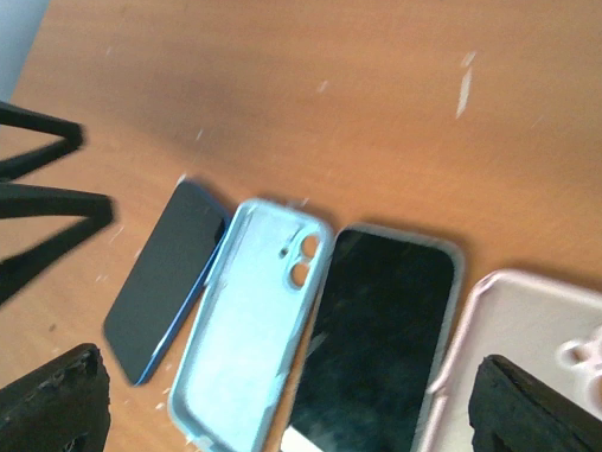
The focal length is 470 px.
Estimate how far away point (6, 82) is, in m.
0.69
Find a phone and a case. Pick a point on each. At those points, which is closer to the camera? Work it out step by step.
Phone: pixel (165, 279), depth ≈ 33.9 cm
Case: pixel (251, 325), depth ≈ 28.5 cm
Depths: 28.5 < 33.9
Closer: case
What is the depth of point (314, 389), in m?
0.24
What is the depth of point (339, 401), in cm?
23.5
